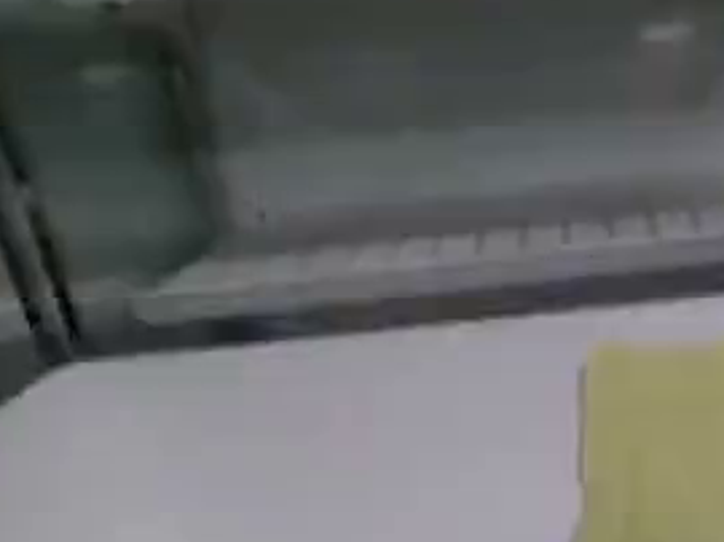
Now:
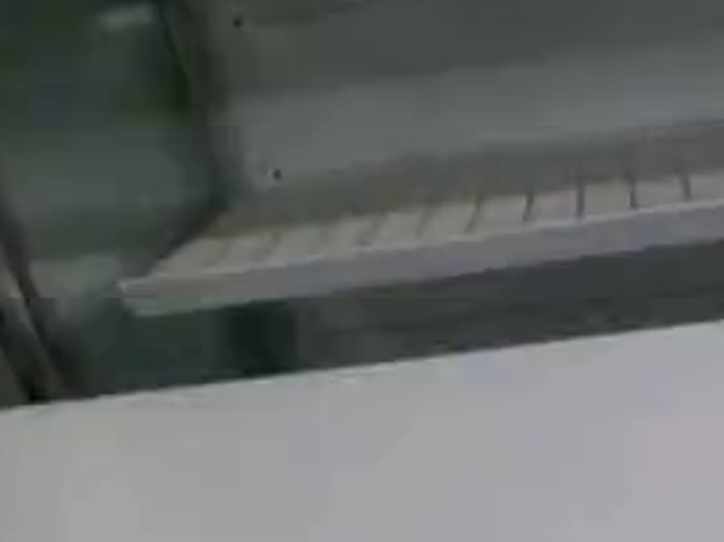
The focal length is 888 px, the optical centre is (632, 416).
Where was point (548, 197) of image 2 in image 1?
[495, 235]
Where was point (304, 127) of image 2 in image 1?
[286, 175]
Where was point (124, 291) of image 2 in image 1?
[136, 303]
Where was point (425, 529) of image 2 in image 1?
[408, 418]
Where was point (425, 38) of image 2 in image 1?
[394, 104]
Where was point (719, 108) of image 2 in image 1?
[643, 169]
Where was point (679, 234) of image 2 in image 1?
[602, 267]
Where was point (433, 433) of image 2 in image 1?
[410, 371]
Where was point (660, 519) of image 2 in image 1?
[558, 409]
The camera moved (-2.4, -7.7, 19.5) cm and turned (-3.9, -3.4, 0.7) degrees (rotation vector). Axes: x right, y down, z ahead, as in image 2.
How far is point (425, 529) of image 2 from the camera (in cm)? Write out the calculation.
In image 1: (408, 418)
Lens distortion: small
Without the rotation = (408, 418) rotated by (3.9, 3.4, -0.7) degrees = (463, 360)
Disparity in y = 360 - 529 = -169 px
Pixels from centre = 360 - 416 = -56 px
Depth = (focal length × move down - pixels from centre × move ahead) / disparity = (888 × (-7.7) - (-56) × 19.5) / (-169) = (-6837.6 - (-1092)) / (-169) = -5745.6 / (-169) = 34.0 cm
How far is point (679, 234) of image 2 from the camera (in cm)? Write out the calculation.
In image 1: (602, 267)
Lens distortion: small
Without the rotation = (602, 267) rotated by (3.9, 3.4, -0.7) degrees = (652, 204)
Disparity in y = 204 - 234 = -30 px
Pixels from centre = 204 - 416 = -212 px
Depth = (focal length × move down - pixels from centre × move ahead) / disparity = (888 × (-7.7) - (-212) × 19.5) / (-30) = (-6837.6 - (-4134)) / (-30) = -2703.6 / (-30) = 90.1 cm
